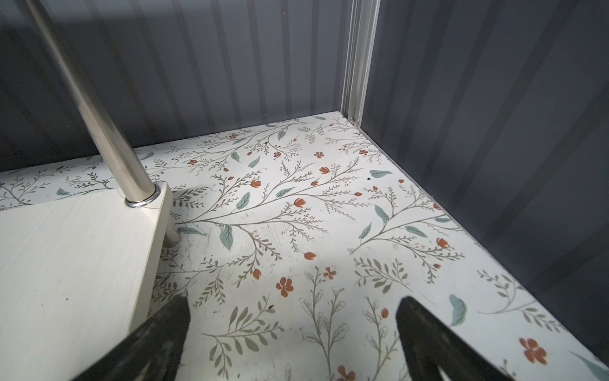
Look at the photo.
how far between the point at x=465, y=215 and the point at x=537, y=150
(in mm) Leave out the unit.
111
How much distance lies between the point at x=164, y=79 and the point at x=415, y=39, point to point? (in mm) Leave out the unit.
412
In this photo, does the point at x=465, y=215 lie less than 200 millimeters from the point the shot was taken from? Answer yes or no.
no
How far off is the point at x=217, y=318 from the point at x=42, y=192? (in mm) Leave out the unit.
350
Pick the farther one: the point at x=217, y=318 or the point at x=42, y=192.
point at x=42, y=192
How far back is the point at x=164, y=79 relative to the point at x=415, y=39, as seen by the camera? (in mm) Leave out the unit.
70
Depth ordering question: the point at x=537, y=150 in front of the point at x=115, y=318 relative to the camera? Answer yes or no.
no
